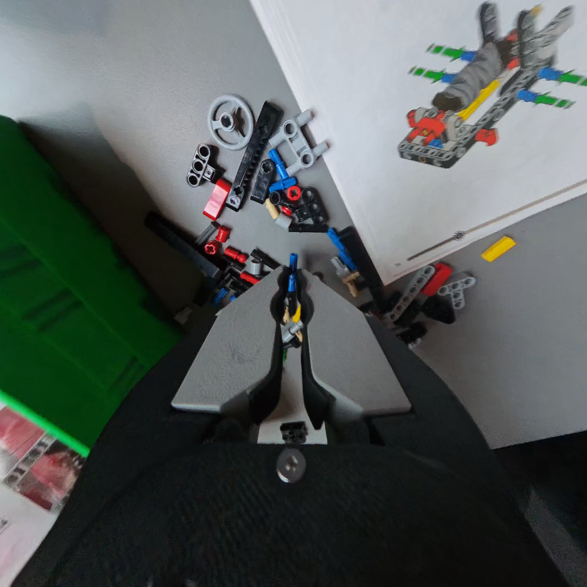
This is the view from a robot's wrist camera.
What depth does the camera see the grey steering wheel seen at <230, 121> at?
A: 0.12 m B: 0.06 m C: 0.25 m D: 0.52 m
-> A
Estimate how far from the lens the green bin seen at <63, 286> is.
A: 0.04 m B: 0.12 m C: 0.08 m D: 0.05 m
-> B
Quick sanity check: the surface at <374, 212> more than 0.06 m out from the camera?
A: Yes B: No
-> A
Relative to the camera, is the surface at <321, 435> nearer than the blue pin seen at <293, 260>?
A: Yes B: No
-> B
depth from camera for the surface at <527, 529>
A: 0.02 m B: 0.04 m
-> B
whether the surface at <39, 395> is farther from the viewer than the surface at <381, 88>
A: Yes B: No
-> B
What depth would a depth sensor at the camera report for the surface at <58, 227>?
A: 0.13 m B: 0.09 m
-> A
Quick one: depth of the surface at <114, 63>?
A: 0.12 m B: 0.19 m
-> A
